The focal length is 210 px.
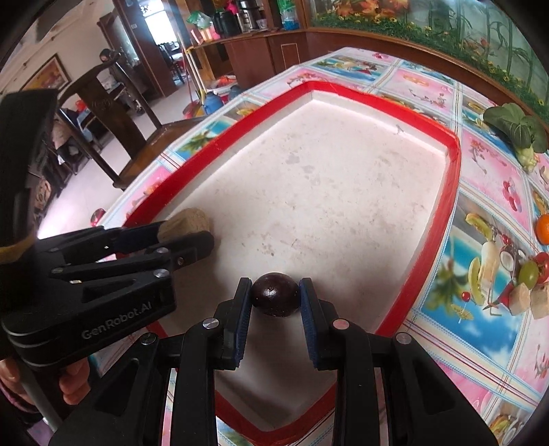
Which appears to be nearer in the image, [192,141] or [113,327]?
[113,327]

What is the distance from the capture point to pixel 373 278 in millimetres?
123

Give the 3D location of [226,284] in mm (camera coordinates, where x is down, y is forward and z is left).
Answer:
(38, 139, 32)

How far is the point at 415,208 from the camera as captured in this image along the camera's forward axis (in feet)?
0.46

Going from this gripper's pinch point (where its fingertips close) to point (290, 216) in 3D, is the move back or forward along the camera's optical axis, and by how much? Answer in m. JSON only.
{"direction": "forward", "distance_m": 0.028}

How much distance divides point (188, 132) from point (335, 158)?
188 millimetres

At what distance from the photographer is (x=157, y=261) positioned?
92mm

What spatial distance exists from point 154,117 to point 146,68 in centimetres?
270.9

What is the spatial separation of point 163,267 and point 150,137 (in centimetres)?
103.9

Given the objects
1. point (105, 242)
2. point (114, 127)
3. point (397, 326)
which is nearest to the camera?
point (397, 326)

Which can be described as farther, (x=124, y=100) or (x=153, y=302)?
(x=124, y=100)

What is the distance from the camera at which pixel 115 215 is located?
19.7cm

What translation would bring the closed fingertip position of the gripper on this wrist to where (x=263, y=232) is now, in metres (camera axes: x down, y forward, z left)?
(-0.034, 0.025, 0.008)

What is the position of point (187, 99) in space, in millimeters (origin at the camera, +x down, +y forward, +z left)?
(-1697, 2219, 1119)

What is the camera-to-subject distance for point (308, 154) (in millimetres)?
188

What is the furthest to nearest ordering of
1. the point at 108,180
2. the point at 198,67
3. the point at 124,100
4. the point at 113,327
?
the point at 124,100 > the point at 108,180 > the point at 198,67 > the point at 113,327

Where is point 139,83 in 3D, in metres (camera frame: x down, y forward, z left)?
(-2.328, 2.255, 2.121)

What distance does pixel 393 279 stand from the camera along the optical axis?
119 millimetres

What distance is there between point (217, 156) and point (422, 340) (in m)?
0.23

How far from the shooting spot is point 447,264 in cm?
11.5

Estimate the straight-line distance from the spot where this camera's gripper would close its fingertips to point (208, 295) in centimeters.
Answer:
4.8

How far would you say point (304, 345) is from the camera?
0.11m

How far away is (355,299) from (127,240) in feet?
0.53

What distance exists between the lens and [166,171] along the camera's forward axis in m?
0.21

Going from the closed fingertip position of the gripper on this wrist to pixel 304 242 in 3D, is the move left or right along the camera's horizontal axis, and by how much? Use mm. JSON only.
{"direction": "right", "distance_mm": 21}

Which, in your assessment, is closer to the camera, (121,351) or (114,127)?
(121,351)

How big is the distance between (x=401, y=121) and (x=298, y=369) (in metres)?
0.25
